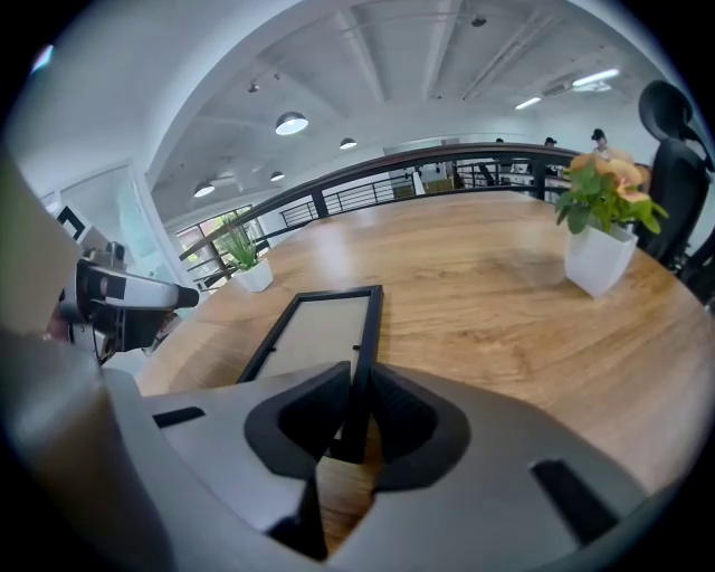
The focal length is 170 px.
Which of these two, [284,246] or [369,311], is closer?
[369,311]

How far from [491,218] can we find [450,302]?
1.014 feet

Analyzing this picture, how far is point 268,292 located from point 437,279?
258 millimetres

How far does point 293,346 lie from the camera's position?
0.143 m

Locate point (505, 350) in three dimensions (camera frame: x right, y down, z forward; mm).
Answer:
(106, 50, 95)

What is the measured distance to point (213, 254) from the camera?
55.02 inches

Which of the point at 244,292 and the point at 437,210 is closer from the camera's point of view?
the point at 244,292

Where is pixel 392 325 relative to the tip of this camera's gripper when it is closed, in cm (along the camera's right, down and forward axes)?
(3.6, -1.4, 4.0)

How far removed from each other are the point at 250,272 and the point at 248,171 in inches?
227.01

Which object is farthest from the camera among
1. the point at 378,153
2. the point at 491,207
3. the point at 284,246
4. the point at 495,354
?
the point at 378,153

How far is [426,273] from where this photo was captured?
201 millimetres

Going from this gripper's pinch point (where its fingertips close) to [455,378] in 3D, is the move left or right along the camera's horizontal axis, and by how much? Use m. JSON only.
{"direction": "right", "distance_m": 0.070}

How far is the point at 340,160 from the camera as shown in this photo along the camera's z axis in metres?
4.909

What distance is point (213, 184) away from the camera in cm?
315.6

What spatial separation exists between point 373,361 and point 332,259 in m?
0.225

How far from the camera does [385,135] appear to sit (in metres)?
4.263

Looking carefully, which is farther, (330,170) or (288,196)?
(330,170)

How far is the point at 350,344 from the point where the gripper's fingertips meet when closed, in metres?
0.025

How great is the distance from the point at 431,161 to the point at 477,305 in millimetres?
838

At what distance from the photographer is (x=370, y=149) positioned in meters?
4.662

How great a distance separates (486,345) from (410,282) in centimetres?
10.8

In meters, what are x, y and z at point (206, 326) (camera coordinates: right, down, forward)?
(-0.261, 0.077, 0.223)

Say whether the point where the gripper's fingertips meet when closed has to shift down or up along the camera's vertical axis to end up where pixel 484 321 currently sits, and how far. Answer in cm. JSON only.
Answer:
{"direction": "up", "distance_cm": 2.0}

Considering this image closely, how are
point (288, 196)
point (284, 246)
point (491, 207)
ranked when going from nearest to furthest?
point (491, 207) → point (284, 246) → point (288, 196)

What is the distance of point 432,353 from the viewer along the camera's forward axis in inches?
4.46

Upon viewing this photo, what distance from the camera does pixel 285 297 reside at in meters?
0.237

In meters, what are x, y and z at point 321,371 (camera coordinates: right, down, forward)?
(-0.023, 0.053, 0.091)
